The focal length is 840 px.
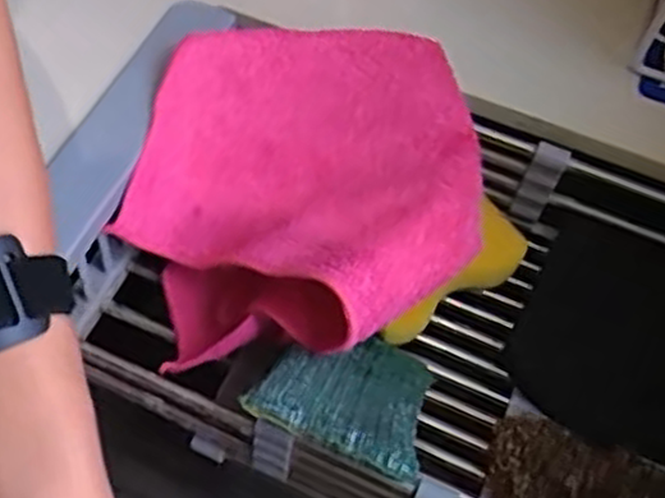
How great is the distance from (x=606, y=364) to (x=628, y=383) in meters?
0.015

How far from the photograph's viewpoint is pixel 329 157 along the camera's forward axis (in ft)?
1.511

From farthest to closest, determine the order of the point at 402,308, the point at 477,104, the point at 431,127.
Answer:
the point at 477,104 > the point at 431,127 > the point at 402,308

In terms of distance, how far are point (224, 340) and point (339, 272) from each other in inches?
3.76

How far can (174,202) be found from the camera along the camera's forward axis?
1.548 ft

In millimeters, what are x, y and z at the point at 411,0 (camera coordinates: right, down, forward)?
(51, -162, 543)

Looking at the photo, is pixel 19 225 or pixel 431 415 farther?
pixel 431 415

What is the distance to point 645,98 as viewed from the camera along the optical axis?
0.500 metres

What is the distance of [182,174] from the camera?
473mm

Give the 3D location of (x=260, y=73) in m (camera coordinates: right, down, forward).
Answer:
(-0.040, -0.098, 0.462)

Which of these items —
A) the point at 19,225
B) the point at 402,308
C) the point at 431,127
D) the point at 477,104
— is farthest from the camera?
the point at 477,104

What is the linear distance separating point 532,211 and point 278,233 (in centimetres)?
18.2

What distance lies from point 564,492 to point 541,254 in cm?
15.6

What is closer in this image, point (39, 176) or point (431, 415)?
point (39, 176)

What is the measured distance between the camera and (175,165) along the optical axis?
1.556 ft

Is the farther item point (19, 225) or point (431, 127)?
point (431, 127)

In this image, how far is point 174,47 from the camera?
469 mm

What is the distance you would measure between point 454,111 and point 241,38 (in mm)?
126

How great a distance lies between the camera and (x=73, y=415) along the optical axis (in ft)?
0.954

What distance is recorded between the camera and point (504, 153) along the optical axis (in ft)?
1.628

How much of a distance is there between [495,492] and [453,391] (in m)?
0.064

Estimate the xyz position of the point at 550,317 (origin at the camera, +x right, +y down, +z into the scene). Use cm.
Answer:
(12.8, 4.0, 50.6)

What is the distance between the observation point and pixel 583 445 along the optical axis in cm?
45.0
